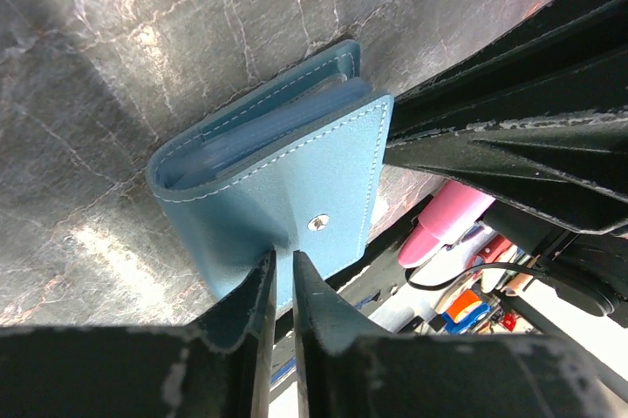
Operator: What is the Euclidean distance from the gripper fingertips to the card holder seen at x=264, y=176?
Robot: My estimate: 0.051 metres.
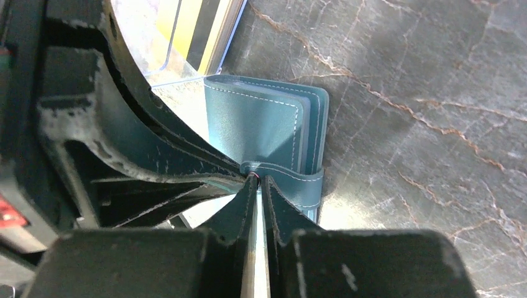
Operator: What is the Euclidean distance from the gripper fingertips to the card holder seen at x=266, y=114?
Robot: My estimate: 0.038 metres.
